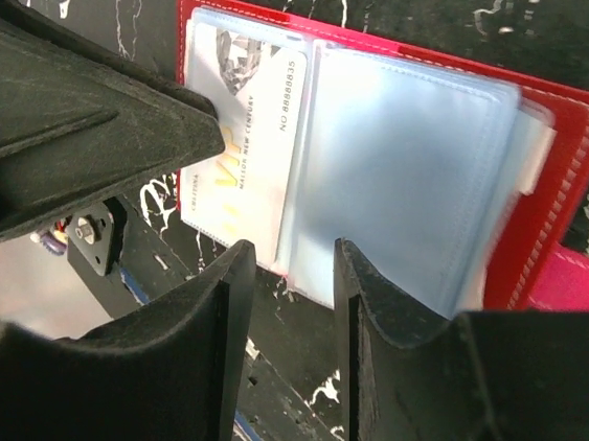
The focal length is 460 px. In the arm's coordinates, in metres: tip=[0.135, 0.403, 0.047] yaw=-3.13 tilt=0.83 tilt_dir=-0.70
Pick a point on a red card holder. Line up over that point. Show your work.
Red card holder: pixel (583, 111)
Where the gripper would land: (324, 231)
Gap right in the picture ~ 0.072 m
Gap up in the picture ~ 0.050 m
Picture right, in the arm's axes = (cos(yaw), sin(yaw)) = (cos(-3.13), sin(-3.13)) = (-1.000, -0.012)
Picture up, in the arm's axes = (-sin(yaw), cos(yaw)) = (0.012, -1.000)
Move = gap right * picture right + gap up * picture up = 0.072 * (-1.000, -0.012) + 0.050 * (0.012, -1.000) = (-0.071, -0.051) m
New position = tip + move = (0.135, 0.403) + (-0.071, -0.051) = (0.064, 0.352) m
Distance to move = sqrt((-0.071)**2 + (-0.051)**2) = 0.087 m
Already lined up (within 0.02 m)? 0.087 >= 0.02, so no
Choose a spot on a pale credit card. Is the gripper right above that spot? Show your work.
Pale credit card: pixel (244, 72)
Where the gripper would land: (324, 231)
Gap right in the picture ~ -0.037 m
Gap up in the picture ~ 0.052 m
Picture right, in the arm's axes = (cos(yaw), sin(yaw)) = (cos(-3.13), sin(-3.13)) = (-1.000, -0.012)
Picture up, in the arm's axes = (-sin(yaw), cos(yaw)) = (0.012, -1.000)
Move = gap right * picture right + gap up * picture up = -0.037 * (-1.000, -0.012) + 0.052 * (0.012, -1.000) = (0.038, -0.052) m
New position = tip + move = (0.135, 0.403) + (0.038, -0.052) = (0.173, 0.351) m
Distance to move = sqrt(0.038**2 + (-0.052)**2) = 0.064 m
Lined up (within 0.02 m)? 0.064 >= 0.02, so no
